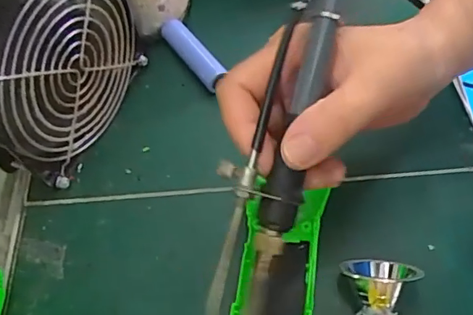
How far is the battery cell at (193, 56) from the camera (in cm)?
35.1
